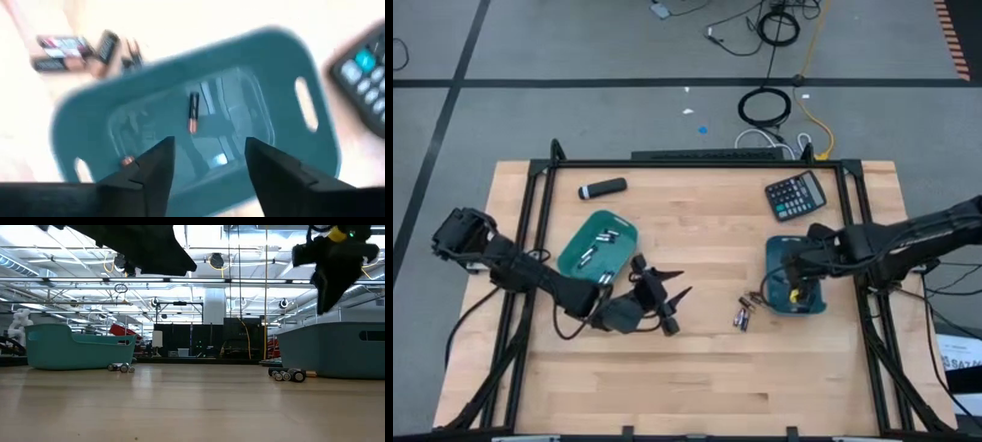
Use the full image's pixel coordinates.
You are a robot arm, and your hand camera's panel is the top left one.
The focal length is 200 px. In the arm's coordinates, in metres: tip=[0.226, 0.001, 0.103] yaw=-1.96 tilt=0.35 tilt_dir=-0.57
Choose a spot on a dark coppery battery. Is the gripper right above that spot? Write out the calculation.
Dark coppery battery: at (192, 111)
Spot straight below the gripper: (197, 124)
Offset right in the picture ~ -0.005 m
Offset up in the picture ~ 0.014 m
Picture right, in the arm's axes = (cos(yaw), sin(yaw)) = (cos(-1.96), sin(-1.96)) = (-0.379, -0.925)
Picture up, in the arm's axes = (-sin(yaw), cos(yaw)) = (0.925, -0.379)
Move = offset right * picture right + offset up * picture up = -0.005 * (-0.379, -0.925) + 0.014 * (0.925, -0.379) = (0.015, -0.001) m
Goal = tip + move = (0.226, 0.001) + (0.015, -0.001) = (0.241, 0.000) m
Distance to move = sqrt(0.015**2 + (-0.001)**2) = 0.015 m
Lined up (within 0.02 m)? 0.015 < 0.02, so yes
